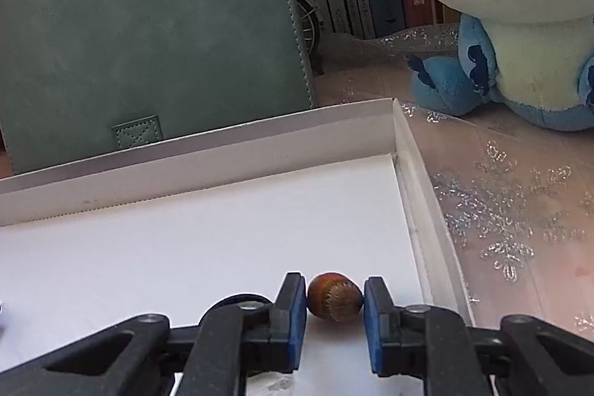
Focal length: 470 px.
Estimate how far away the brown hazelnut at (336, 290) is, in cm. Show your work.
Real size ~ 1.7 cm
Endpoints: (330, 321), (340, 274)
Size in pixels = sqrt((340 - 330)**2 + (321 - 274)**2) = 48 px
Depth = focal length * real size / size in pixels = 470 * 1.7 / 48 = 16.6 cm
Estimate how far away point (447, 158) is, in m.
0.228
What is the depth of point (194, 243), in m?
0.212
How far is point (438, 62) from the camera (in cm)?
24.4
